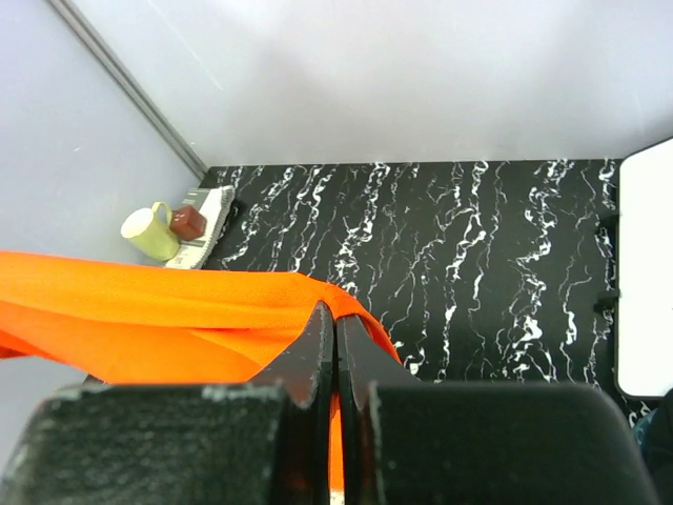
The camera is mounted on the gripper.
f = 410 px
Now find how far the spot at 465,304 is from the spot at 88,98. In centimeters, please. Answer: 86.1 centimeters
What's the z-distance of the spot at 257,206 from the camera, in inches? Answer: 38.7 inches
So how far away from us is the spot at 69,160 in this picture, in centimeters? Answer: 83.6 centimeters
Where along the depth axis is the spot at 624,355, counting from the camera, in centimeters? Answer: 53.4 centimeters
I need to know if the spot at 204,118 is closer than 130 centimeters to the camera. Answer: yes
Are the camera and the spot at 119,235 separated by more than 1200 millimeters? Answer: no
